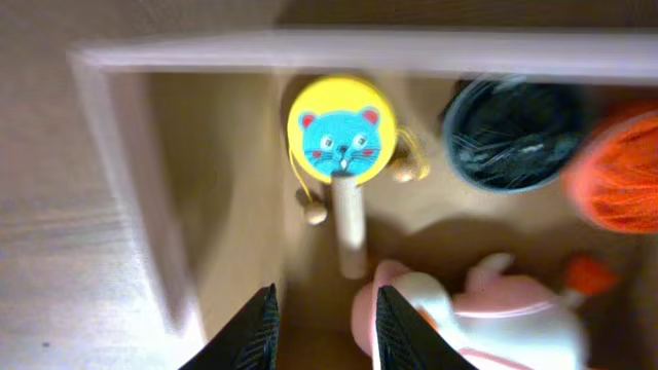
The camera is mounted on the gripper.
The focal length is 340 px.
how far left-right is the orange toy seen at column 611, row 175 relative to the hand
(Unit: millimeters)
Right 108 mm.
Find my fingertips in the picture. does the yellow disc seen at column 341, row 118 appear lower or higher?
Higher.
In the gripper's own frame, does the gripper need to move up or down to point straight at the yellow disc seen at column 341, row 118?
Up.
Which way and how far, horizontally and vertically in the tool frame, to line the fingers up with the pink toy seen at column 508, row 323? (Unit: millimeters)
Right 81 mm, down 49 mm.
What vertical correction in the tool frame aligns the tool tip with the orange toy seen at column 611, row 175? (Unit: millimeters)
Up 20 mm.
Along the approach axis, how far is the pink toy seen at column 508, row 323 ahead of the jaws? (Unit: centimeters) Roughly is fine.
4 cm.
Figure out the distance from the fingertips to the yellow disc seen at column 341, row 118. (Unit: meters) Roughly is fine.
0.08 m.
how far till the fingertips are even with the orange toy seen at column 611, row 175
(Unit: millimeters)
45 mm.
